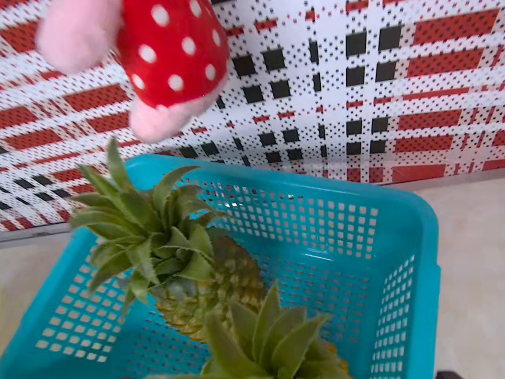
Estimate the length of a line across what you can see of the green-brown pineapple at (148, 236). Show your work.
Real size ≈ 13.9 cm
Endpoints: (109, 172), (202, 324)
Size in pixels = √((202 - 109)² + (324 - 172)²) = 178 px
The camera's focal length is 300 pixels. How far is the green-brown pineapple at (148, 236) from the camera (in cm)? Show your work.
Depth = focal length · real size / size in pixels = 300 · 13.9 / 178 = 23.4 cm
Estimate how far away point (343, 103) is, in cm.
34.9
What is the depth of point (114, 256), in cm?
20.2
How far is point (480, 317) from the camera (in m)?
0.313
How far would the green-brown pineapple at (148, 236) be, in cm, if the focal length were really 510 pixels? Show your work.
Depth = focal length · real size / size in pixels = 510 · 13.9 / 178 = 39.8 cm
